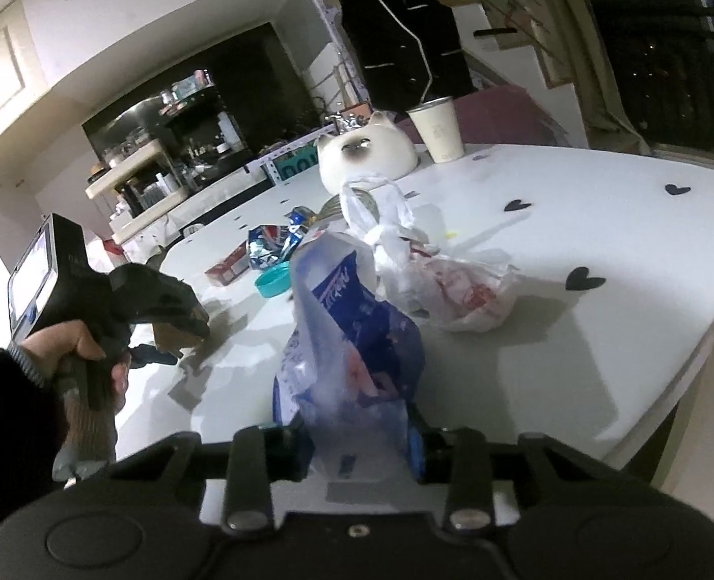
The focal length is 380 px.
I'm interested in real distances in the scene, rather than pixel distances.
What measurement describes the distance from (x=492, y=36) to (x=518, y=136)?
0.473 metres

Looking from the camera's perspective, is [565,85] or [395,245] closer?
[395,245]

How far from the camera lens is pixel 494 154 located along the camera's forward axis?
1.807 feet

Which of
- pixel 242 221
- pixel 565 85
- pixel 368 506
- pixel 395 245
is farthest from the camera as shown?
pixel 565 85

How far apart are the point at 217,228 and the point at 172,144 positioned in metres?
0.527

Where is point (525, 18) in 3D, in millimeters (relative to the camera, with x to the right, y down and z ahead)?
(790, -1322, 1338)

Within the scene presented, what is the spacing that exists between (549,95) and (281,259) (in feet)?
5.613

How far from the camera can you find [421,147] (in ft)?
2.545

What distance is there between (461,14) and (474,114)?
465mm

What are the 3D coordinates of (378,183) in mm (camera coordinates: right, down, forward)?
(17, -86, 299)

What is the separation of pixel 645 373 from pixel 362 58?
1.319 meters

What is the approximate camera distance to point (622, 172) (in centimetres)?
32.7

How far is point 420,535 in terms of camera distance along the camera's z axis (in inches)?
2.00

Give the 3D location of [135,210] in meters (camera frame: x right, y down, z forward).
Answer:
(-0.792, -0.298, 1.179)

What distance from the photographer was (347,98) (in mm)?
1246

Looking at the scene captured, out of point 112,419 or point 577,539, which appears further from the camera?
point 112,419

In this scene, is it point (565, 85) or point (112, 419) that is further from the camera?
point (565, 85)

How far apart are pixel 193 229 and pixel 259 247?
3.109 ft

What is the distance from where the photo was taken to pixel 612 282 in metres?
0.205

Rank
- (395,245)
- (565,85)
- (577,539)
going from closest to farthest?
(577,539)
(395,245)
(565,85)

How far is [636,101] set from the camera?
1.757 m

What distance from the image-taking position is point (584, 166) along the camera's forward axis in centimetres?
37.6

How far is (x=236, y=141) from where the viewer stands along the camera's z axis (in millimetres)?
1275
